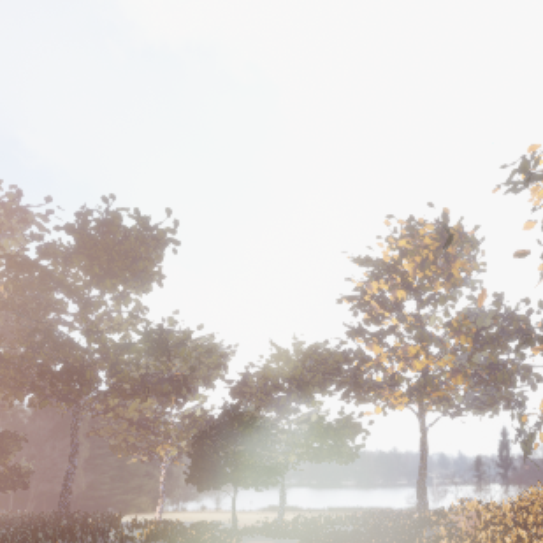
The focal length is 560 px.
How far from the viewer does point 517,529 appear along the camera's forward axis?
116ft

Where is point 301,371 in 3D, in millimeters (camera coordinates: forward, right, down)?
(55643, 3056, 10441)

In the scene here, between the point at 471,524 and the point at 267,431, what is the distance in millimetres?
16451

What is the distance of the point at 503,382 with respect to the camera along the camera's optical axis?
54.5 m

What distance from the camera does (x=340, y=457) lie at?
53.3 meters

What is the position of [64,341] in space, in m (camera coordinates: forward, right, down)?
(40.67, -14.90, 5.41)

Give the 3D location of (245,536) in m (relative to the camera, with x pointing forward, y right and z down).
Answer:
(37.06, -1.88, 18.94)

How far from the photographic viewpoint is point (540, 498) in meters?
38.0

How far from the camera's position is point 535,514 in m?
36.4

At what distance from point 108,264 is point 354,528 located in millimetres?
29113

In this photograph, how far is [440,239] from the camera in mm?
60267

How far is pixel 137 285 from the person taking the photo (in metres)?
49.6

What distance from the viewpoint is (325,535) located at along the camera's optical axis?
3542cm

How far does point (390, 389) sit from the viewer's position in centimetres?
5551
